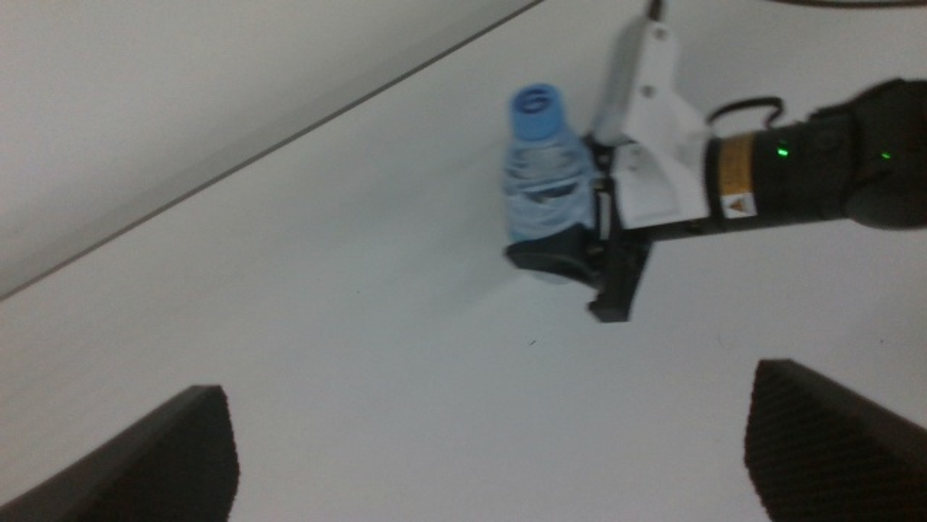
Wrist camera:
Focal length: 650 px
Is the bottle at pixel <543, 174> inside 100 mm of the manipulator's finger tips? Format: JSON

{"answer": false}

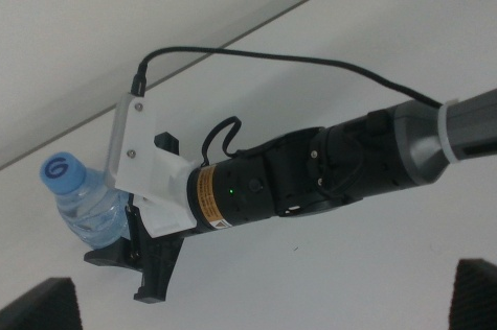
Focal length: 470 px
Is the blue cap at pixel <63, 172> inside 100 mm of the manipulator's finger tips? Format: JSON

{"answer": false}

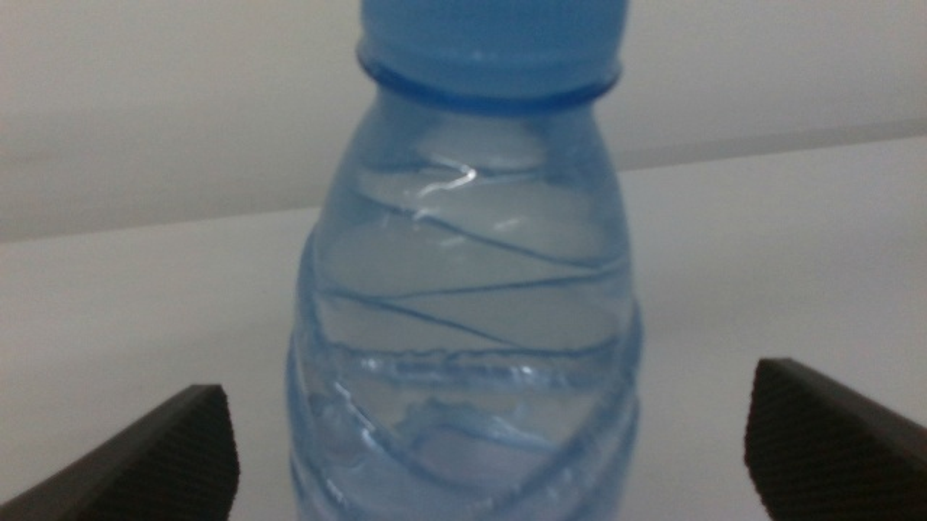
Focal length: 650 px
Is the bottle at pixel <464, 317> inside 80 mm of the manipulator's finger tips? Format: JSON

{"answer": false}

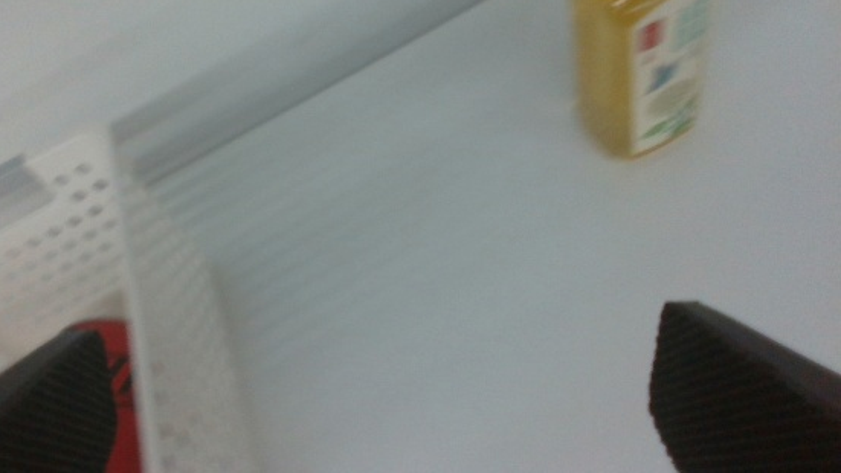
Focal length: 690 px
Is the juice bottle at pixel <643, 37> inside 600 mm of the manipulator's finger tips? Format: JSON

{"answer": true}

